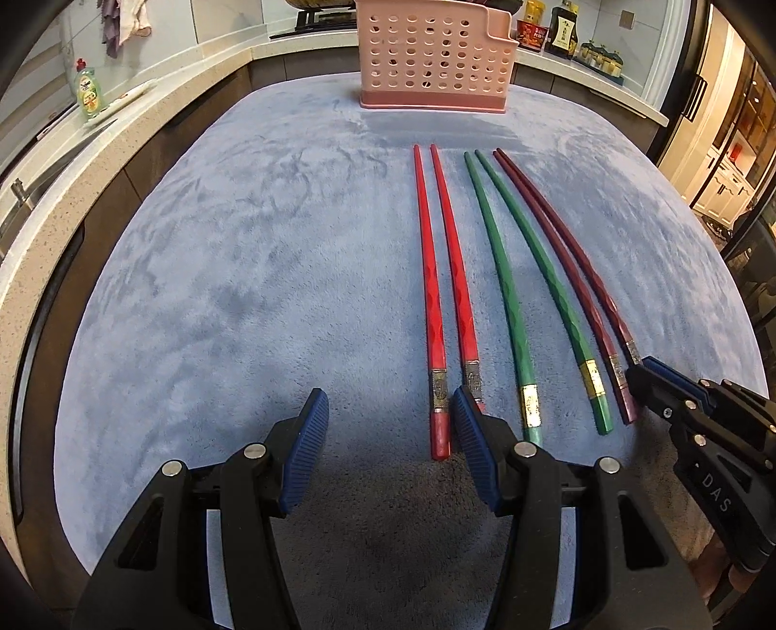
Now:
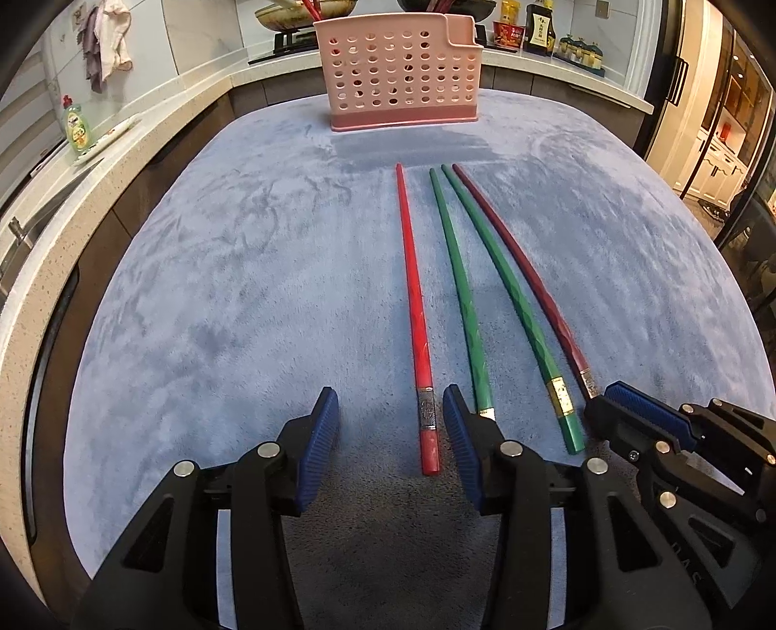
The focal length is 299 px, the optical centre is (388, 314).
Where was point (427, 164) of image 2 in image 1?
[461, 147]
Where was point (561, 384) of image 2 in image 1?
[594, 366]
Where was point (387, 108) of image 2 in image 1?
[420, 90]
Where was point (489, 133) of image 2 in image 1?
[516, 126]
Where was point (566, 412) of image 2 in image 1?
[599, 393]
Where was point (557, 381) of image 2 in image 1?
[590, 363]
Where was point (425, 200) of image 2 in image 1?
[461, 181]
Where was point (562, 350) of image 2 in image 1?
[593, 335]
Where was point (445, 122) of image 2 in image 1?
[475, 111]
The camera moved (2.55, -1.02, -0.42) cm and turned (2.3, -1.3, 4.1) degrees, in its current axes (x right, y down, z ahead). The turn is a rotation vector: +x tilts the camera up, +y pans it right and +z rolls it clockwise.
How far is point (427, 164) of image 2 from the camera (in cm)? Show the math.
Same point in image 1: (461, 147)
Lens distortion: too large to triangulate
Estimated depth ≈ 24.5 cm
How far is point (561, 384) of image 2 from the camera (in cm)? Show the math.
Same point in image 1: (594, 366)
Lens distortion: too large to triangulate
Estimated depth ≈ 12.8 cm
